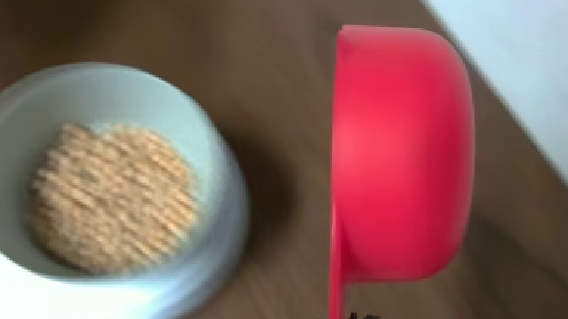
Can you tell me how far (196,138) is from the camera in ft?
0.915

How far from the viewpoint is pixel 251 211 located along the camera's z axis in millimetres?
342

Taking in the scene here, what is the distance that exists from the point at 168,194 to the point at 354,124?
215mm

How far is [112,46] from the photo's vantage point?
38.2 centimetres

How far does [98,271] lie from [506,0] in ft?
1.160

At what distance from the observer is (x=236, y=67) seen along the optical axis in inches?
15.34

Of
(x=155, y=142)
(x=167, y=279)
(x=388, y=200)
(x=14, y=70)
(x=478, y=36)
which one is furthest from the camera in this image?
(x=478, y=36)

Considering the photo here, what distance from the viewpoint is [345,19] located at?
42.5 centimetres

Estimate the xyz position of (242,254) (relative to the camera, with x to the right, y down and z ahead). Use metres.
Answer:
(-0.028, 0.066, 0.329)

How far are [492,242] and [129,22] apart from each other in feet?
1.089

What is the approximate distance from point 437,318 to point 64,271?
0.799ft

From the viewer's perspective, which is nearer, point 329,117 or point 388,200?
point 388,200

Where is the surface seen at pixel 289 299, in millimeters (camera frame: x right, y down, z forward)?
(4, 95, 321)

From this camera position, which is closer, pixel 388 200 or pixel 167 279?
pixel 388 200

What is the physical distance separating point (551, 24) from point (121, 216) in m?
0.331

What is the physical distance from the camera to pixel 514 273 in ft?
1.156

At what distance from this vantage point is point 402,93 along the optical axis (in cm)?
9.5

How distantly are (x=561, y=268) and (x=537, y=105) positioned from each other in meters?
0.137

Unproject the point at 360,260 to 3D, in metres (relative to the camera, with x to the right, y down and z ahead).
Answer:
(0.016, 0.021, 0.098)

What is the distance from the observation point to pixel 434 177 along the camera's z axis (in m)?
0.092

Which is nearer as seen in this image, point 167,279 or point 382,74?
point 382,74

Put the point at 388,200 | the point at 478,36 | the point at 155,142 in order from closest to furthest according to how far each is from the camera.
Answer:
the point at 388,200, the point at 155,142, the point at 478,36

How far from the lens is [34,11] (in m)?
0.384
